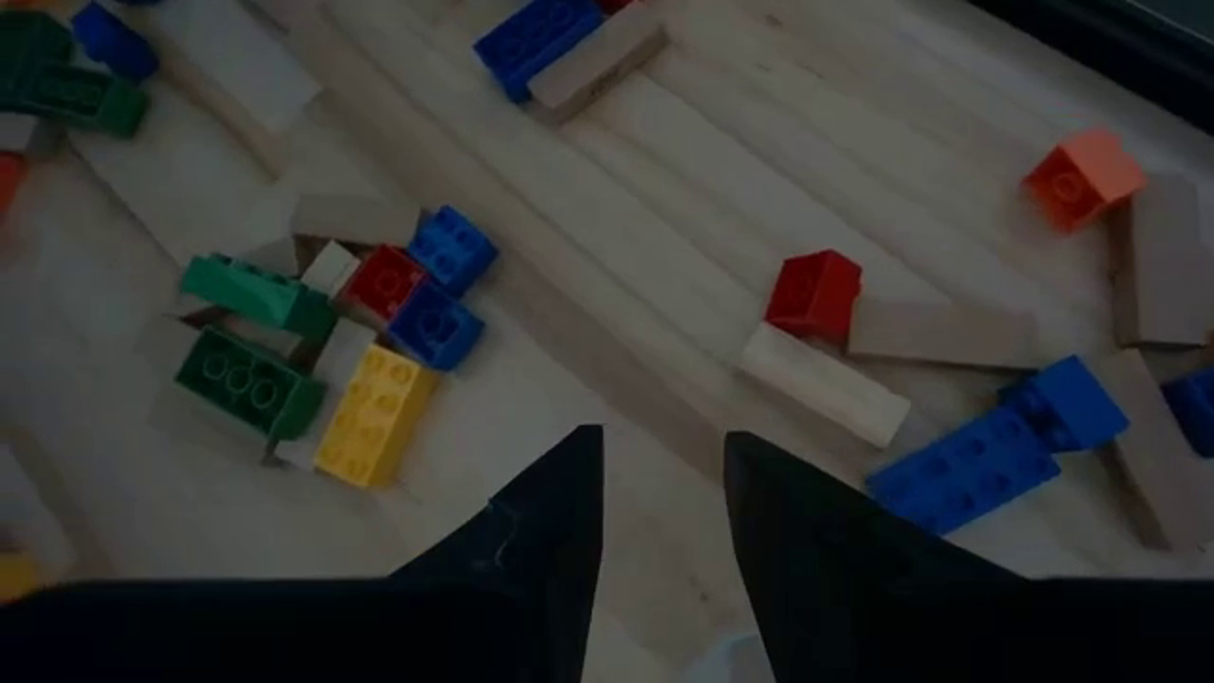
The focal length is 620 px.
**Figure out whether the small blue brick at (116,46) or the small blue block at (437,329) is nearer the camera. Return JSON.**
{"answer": "small blue block"}

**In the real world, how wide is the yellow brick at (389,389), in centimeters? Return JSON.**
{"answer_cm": 3.7}

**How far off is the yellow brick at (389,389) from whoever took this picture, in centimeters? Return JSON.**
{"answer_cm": 29.5}

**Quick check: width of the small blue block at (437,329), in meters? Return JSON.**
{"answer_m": 0.039}

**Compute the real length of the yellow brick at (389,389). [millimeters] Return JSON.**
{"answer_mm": 62}

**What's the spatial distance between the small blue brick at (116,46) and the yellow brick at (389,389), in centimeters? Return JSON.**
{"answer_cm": 29.4}

